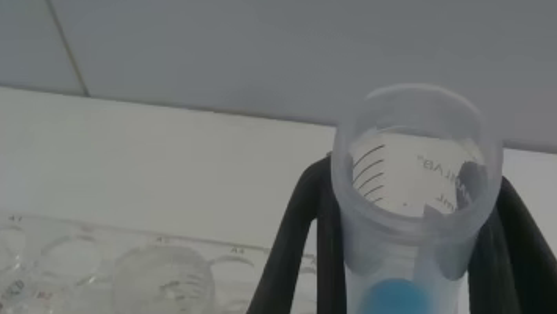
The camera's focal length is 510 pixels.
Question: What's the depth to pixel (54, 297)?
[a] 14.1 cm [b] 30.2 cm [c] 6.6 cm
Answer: b

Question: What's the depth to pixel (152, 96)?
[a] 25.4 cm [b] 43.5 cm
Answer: b

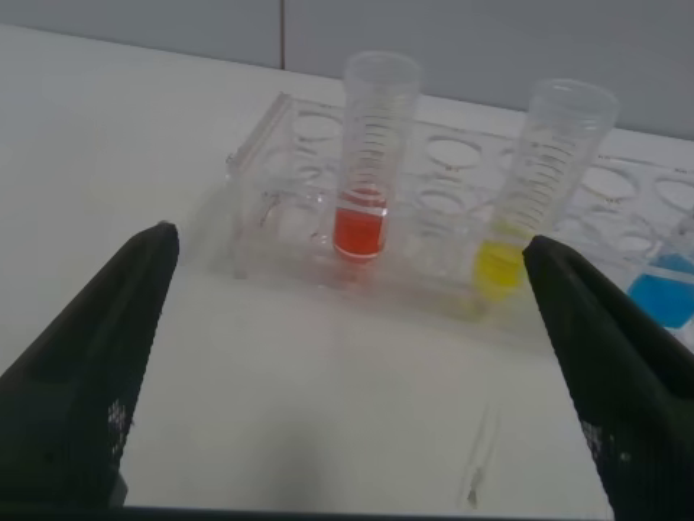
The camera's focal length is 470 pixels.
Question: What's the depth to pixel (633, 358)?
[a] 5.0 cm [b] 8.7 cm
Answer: b

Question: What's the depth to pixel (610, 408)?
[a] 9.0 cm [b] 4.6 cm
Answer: a

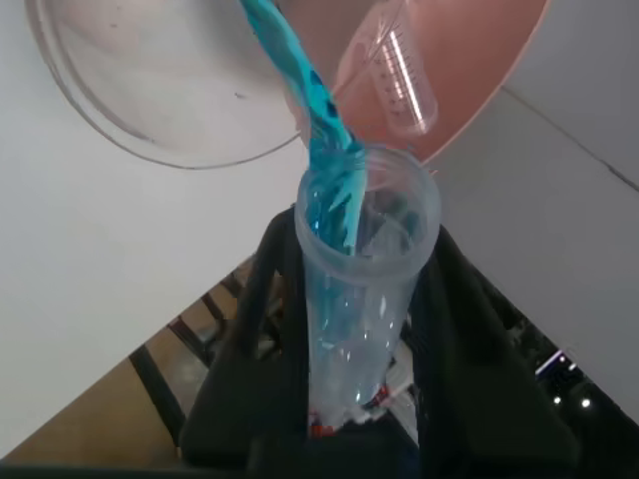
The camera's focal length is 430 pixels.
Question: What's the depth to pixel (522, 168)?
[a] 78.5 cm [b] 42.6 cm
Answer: b

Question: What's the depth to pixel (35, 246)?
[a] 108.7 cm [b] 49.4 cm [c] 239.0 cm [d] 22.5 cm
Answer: d

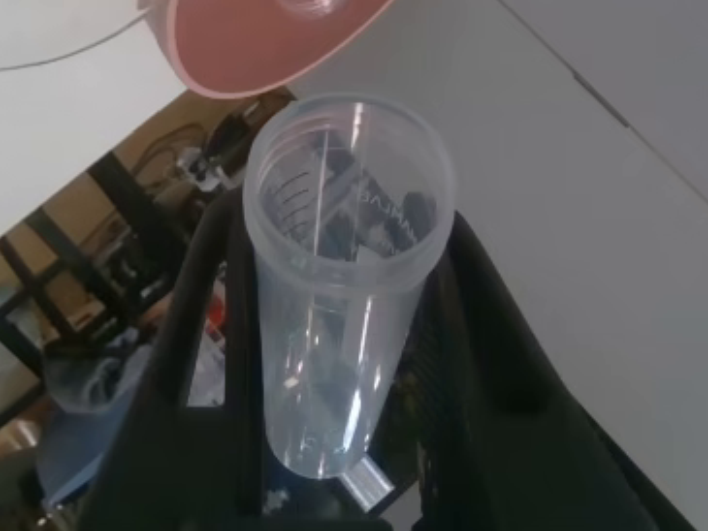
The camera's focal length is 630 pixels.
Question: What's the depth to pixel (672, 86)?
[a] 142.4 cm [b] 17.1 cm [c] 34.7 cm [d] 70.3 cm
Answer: c

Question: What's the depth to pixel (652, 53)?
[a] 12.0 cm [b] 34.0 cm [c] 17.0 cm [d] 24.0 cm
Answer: b

